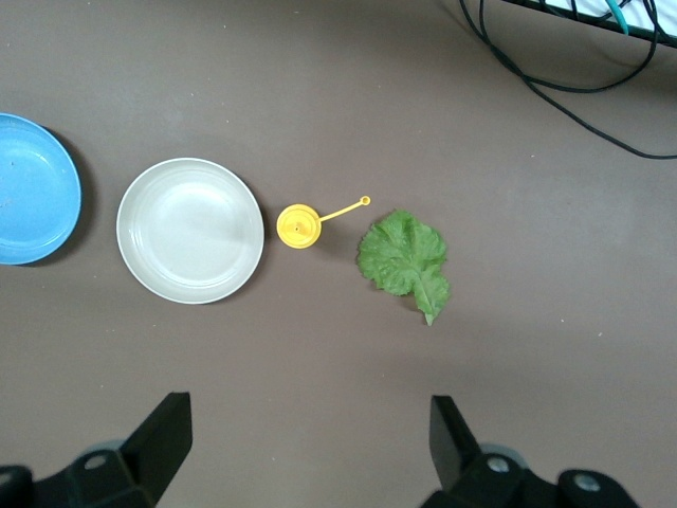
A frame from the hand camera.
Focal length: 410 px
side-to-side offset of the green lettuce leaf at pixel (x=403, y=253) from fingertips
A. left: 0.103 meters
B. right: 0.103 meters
B
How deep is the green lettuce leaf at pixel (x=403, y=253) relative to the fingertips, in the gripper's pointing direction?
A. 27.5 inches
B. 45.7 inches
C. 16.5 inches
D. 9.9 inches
C
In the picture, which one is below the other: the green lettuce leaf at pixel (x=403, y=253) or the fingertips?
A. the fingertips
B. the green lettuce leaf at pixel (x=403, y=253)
A
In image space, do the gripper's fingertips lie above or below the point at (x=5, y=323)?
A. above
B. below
B
